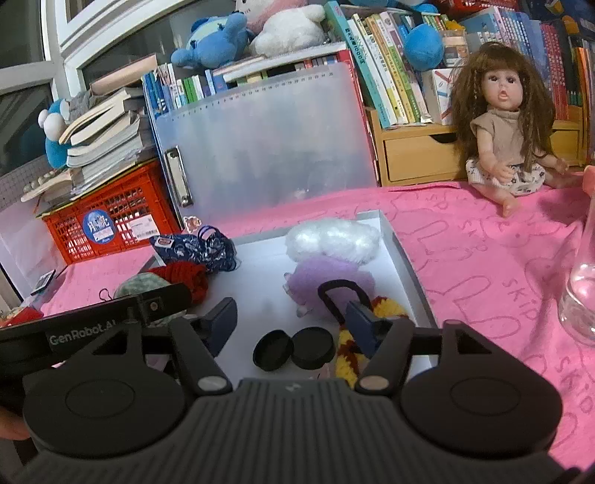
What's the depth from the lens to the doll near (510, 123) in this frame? 28.5 centimetres
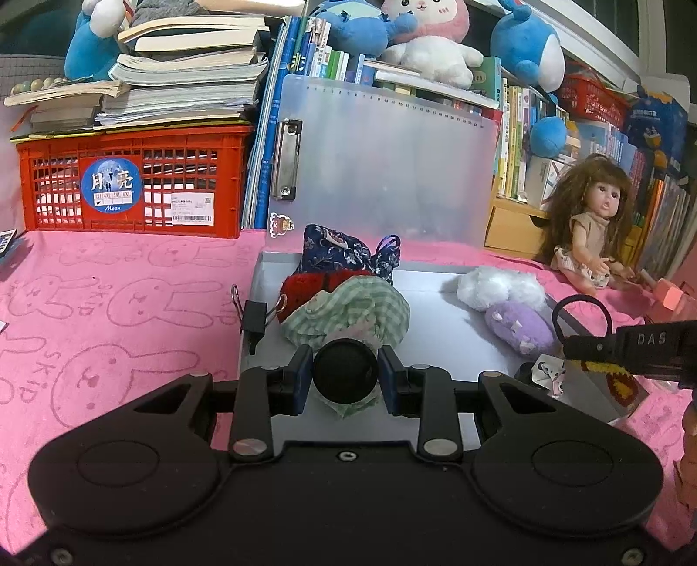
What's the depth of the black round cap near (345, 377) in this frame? 13.4 centimetres
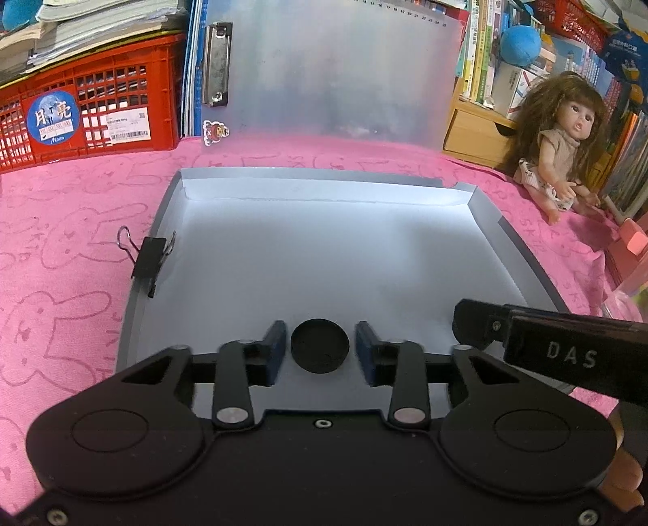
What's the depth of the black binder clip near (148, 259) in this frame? 15.7 centimetres
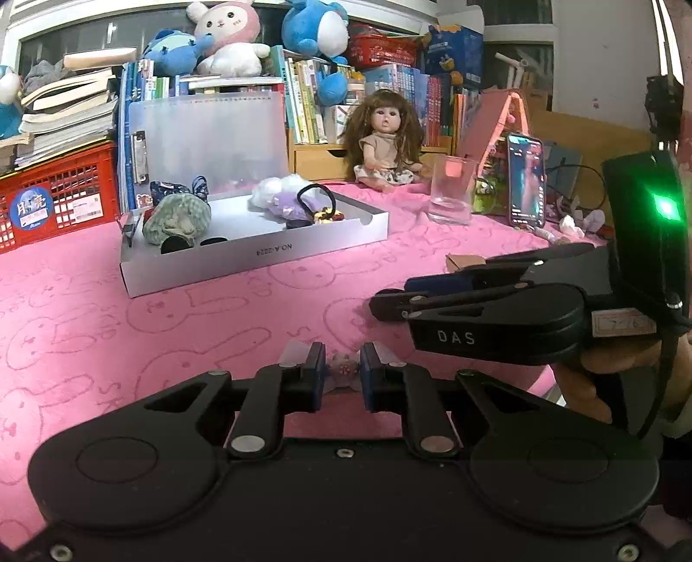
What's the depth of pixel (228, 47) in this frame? 56.9 centimetres
